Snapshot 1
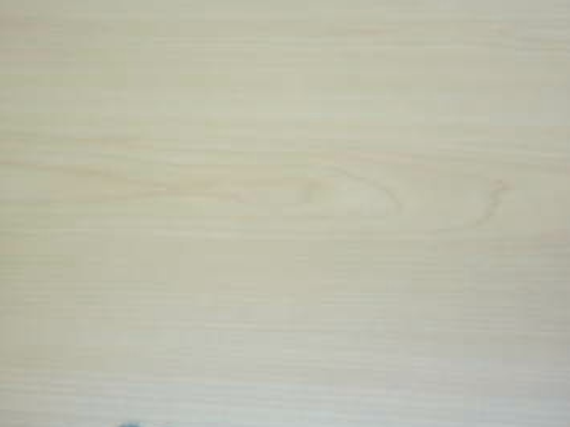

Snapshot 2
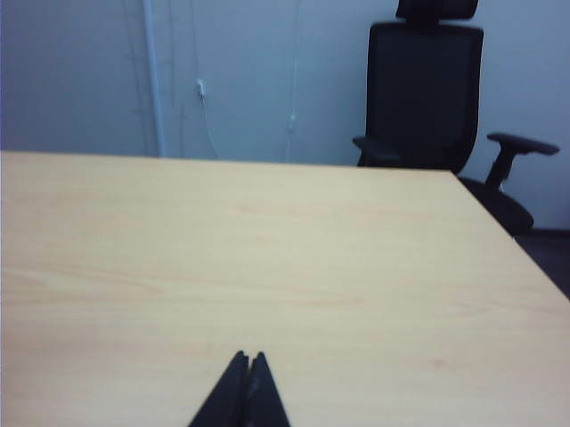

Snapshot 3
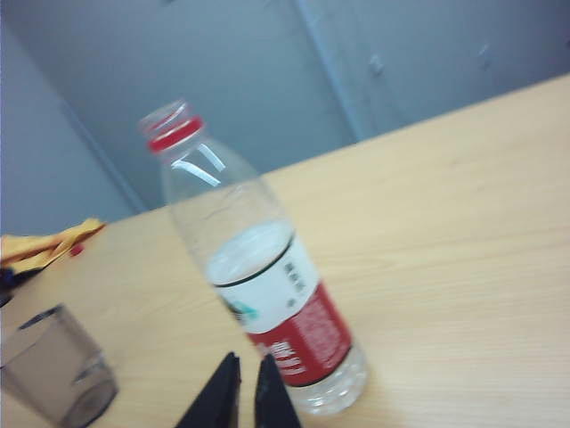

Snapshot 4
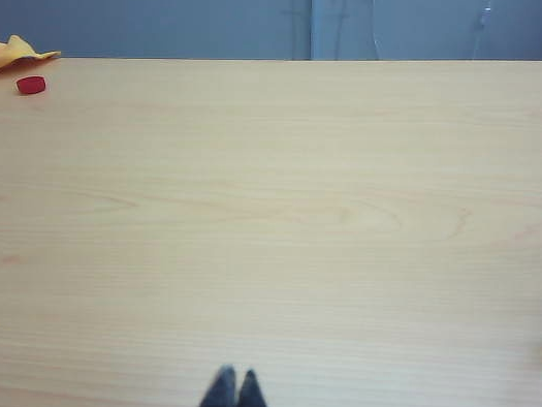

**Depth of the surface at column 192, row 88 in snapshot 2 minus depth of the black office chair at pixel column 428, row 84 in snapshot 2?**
13.4 inches

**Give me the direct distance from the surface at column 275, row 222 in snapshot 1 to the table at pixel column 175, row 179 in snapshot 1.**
2.4 inches

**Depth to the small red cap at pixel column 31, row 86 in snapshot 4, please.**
24.0 inches

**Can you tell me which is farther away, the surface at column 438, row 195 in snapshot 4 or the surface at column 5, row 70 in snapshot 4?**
The surface at column 5, row 70 in snapshot 4

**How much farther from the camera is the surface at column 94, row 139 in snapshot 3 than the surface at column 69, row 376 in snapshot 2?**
89.5 inches

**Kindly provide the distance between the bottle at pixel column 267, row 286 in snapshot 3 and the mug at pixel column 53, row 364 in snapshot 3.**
10.3 inches

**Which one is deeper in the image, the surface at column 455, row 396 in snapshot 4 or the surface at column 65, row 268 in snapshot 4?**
The surface at column 65, row 268 in snapshot 4

